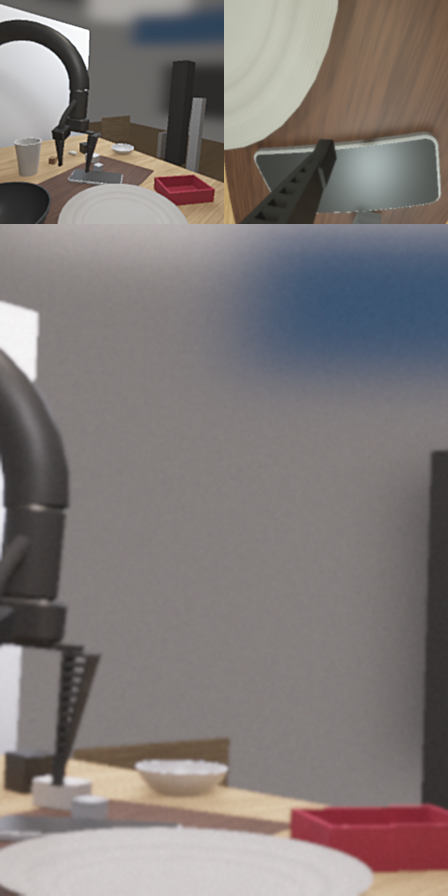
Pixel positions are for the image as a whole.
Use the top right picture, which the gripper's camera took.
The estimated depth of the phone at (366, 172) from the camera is 189 mm.
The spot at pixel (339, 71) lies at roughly 166 mm from the camera.
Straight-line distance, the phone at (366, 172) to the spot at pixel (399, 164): 27 mm.
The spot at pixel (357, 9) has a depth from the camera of 145 mm.
